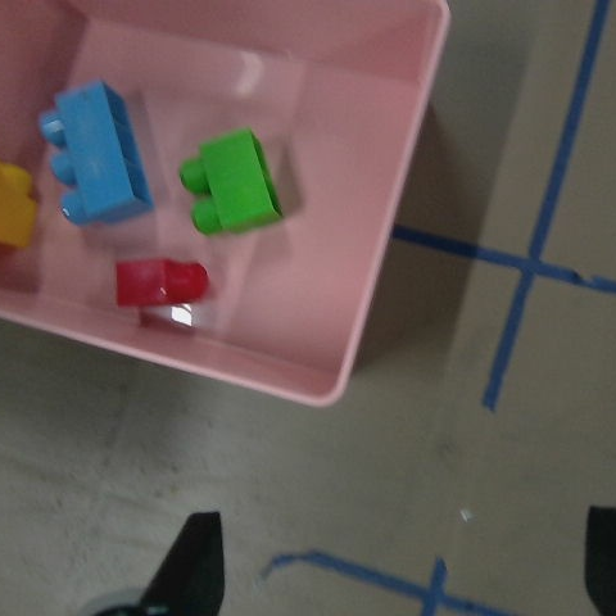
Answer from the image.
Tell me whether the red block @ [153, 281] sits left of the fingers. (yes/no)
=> Yes.
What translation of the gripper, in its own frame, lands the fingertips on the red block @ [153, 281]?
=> 5.9in to the left / 1.9in up / 9.8in forward.
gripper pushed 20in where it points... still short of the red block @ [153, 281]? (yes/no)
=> No.
